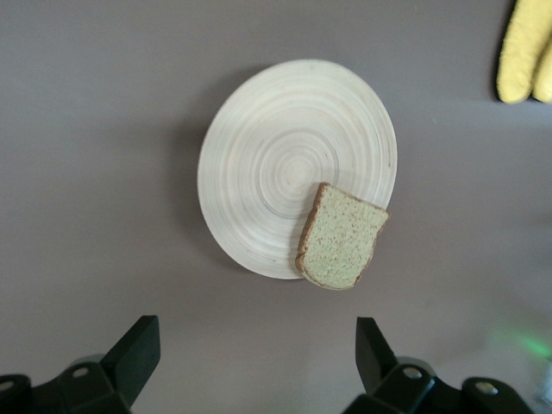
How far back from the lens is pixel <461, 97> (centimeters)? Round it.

About 58 cm.

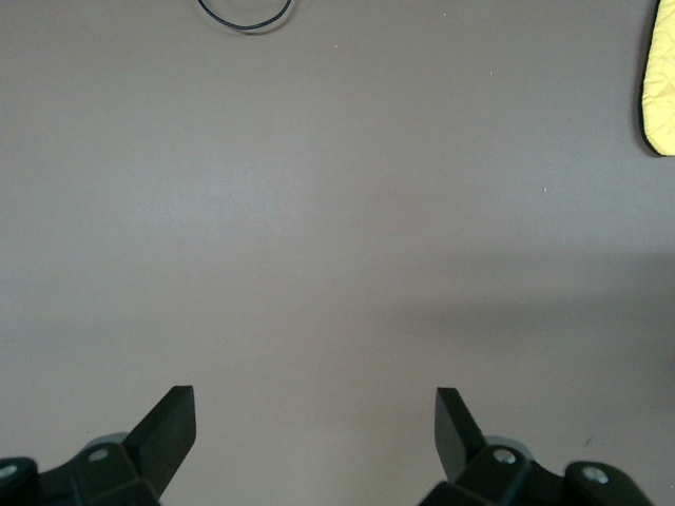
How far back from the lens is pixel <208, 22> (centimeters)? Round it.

About 57 cm.

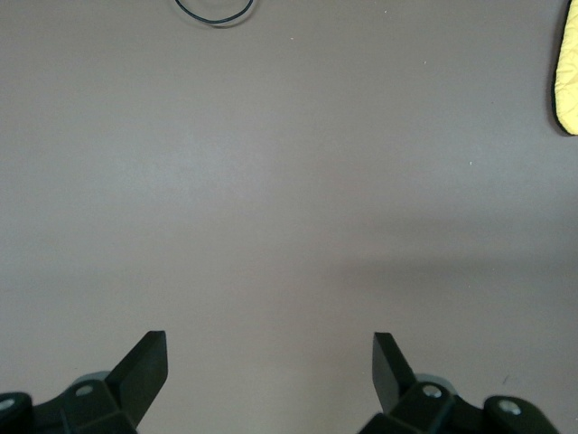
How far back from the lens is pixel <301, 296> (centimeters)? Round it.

About 60 cm.

